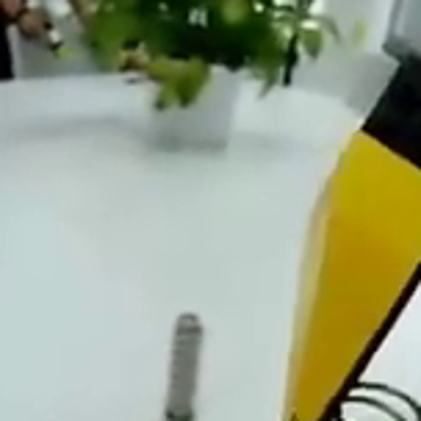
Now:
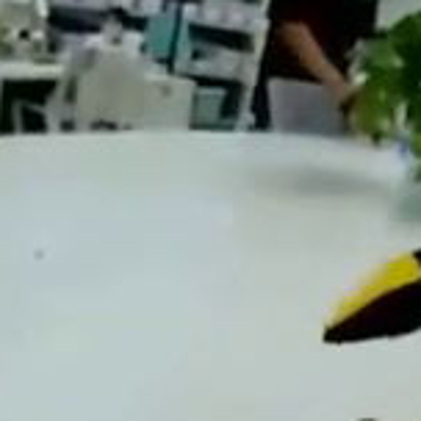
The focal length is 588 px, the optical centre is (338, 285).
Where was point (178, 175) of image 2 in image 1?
out of view
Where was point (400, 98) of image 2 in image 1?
[136, 24]
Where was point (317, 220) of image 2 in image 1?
[48, 167]
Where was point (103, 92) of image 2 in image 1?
out of view
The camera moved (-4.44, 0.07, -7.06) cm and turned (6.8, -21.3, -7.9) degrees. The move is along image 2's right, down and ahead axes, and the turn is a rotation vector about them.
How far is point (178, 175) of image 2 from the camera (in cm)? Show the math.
Same point in image 1: out of view, so can't triangulate
Depth by eye ≈ 88.3 cm
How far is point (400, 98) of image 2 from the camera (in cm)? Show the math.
Same point in image 1: (136, 24)
Lens distortion: too large to triangulate
Depth by eye ≈ 90.7 cm
